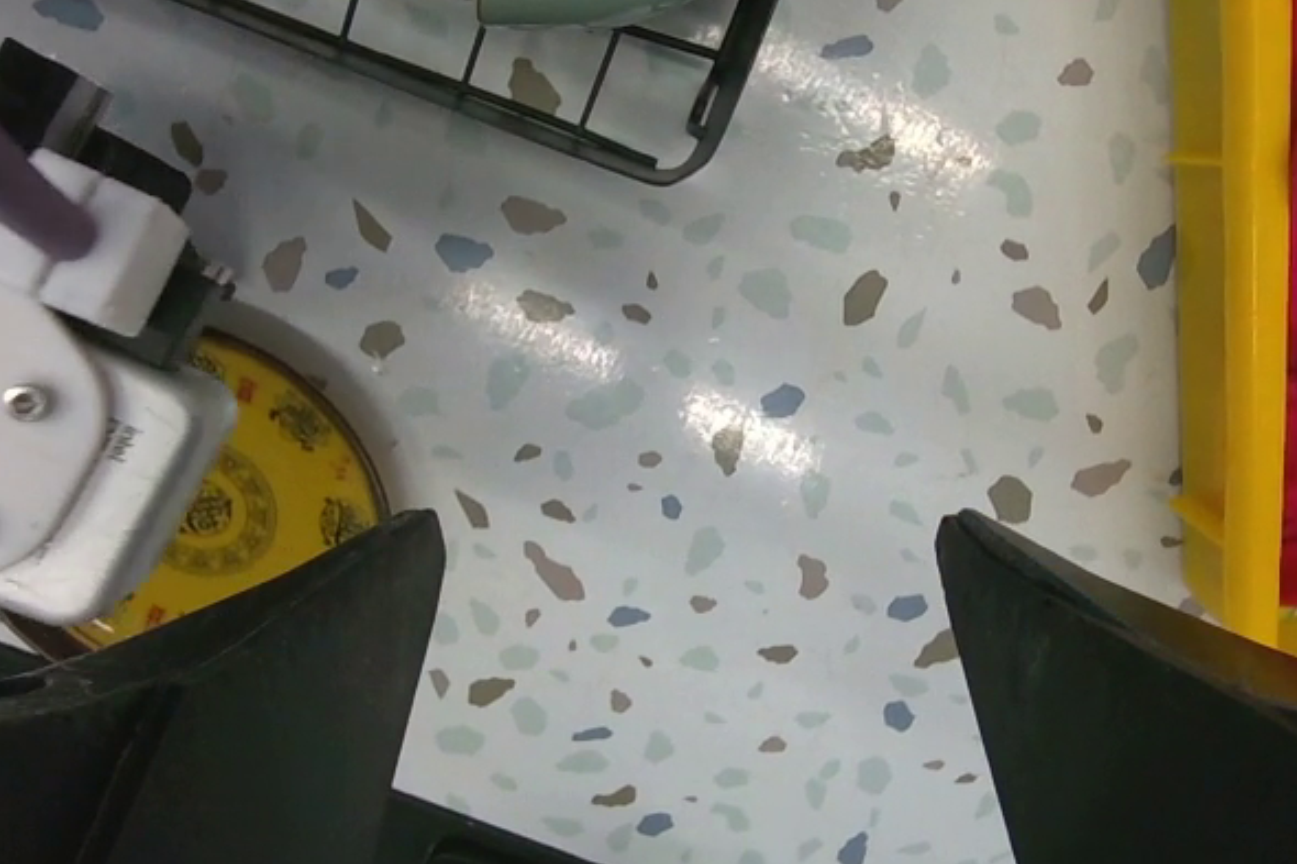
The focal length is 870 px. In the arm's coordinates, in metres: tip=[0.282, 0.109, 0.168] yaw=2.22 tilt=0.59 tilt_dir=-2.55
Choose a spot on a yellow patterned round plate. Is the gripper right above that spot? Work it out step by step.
Yellow patterned round plate: pixel (289, 493)
Spot straight below the gripper: (675, 341)
Error right in the image ≈ -0.140 m
Error up in the image ≈ -0.054 m
Image right, in the arm's axes = (cos(yaw), sin(yaw)) = (cos(2.22), sin(2.22)) = (-0.605, 0.797)
Image up, in the arm's axes = (-sin(yaw), cos(yaw)) = (-0.797, -0.605)
Move = error right × image right + error up × image up = -0.140 × (-0.605, 0.797) + (-0.054) × (-0.797, -0.605) = (0.128, -0.079) m
Target = tip + move = (0.282, 0.109) + (0.128, -0.079) = (0.410, 0.030) m
Distance to move = √(0.128² + (-0.079)²) = 0.150 m
Lined up (within 0.02 m)? 0.150 ≥ 0.02, so no
